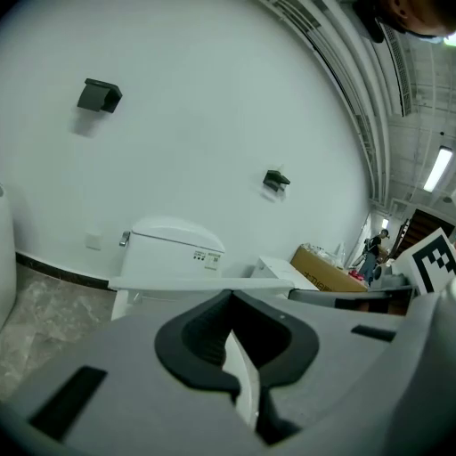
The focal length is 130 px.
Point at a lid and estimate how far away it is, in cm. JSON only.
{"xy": [167, 228], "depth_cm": 44.4}
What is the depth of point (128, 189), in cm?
56.5
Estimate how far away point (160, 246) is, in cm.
43.6
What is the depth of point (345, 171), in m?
1.508
